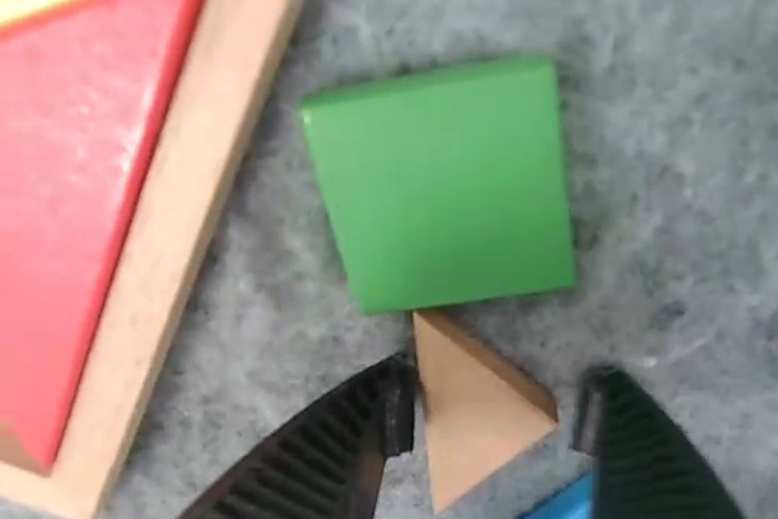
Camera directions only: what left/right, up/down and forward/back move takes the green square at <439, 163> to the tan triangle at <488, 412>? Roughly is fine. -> Right: 0.01 m, down: 0.04 m, forward: 0.02 m.
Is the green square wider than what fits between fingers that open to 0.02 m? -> Yes.
